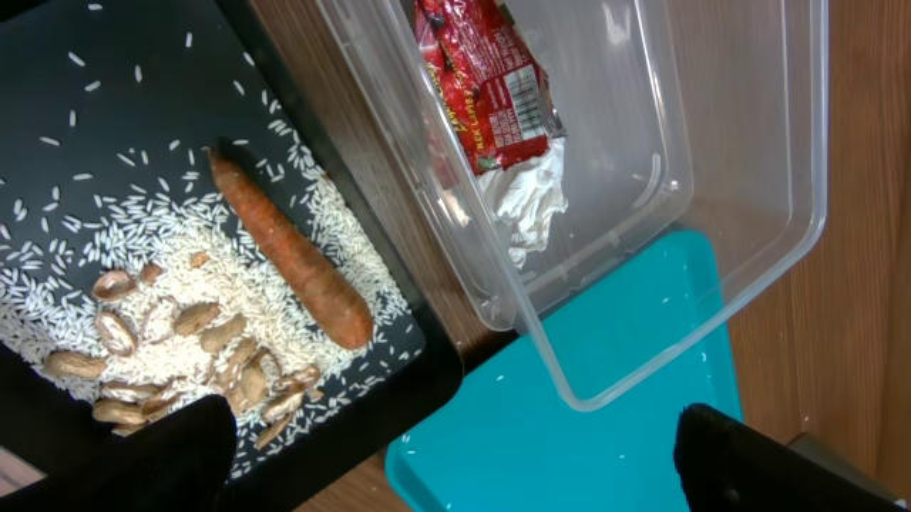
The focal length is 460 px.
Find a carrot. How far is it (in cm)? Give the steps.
Location: (330, 299)
Endpoints: (206, 150), (367, 342)
Apparent span = sqrt((367 - 206)^2 + (342 - 150)^2) = 251 px
Actual span: about 12.6 cm
Depth = focal length * actual span / apparent span = 460 * 12.6 / 251 = 23.1 cm
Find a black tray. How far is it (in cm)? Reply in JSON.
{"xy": [51, 431], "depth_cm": 22.7}
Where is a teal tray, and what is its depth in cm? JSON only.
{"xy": [507, 452], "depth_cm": 37.5}
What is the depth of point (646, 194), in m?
0.338
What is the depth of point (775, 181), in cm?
27.0
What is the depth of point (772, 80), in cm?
24.4
